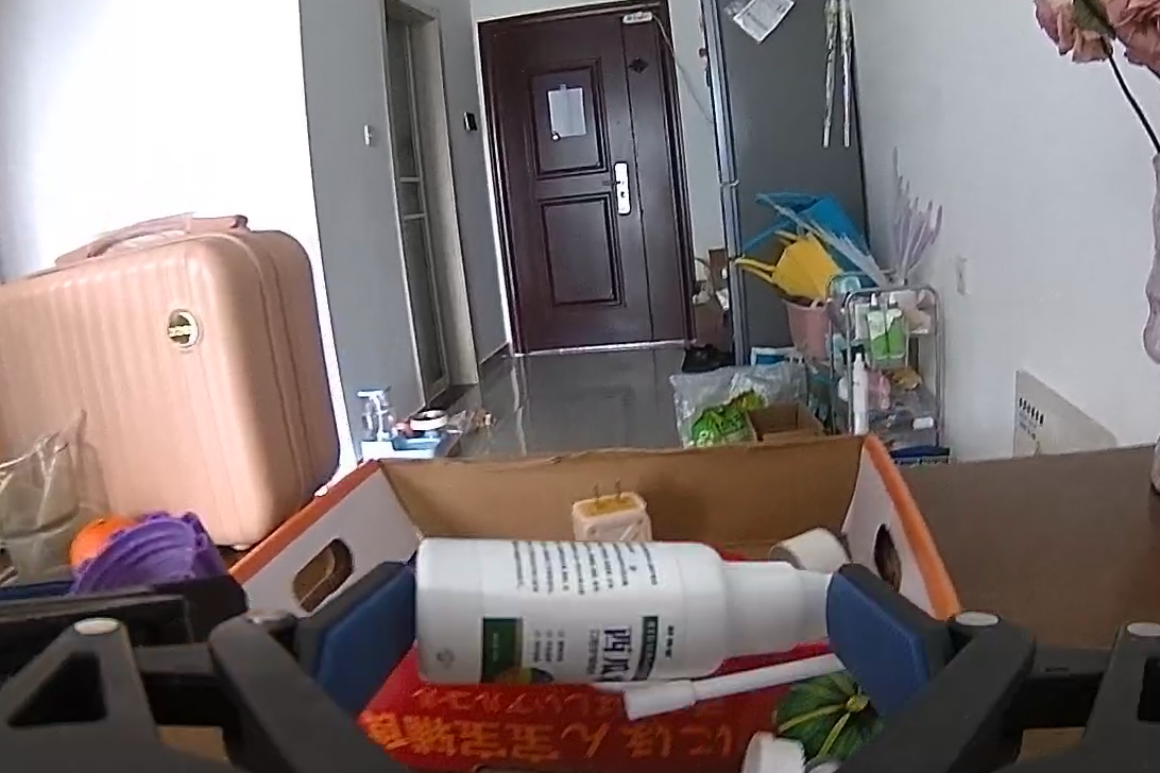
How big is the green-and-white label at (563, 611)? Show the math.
True size: about 3.1 cm
Edges: (484, 610), (660, 613)
Size in the image = sqrt((660 - 484)^2 + (613 - 610)^2) = 176 px
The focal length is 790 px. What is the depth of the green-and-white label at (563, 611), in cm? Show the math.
Depth = focal length * true size / size in the image = 790 * 3.1 / 176 = 13.9 cm
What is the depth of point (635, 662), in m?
0.14
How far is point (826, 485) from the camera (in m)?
0.49
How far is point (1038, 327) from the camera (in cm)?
133.7
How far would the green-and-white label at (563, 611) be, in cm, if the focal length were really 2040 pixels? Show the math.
Depth = focal length * true size / size in the image = 2040 * 3.1 / 176 = 35.9 cm
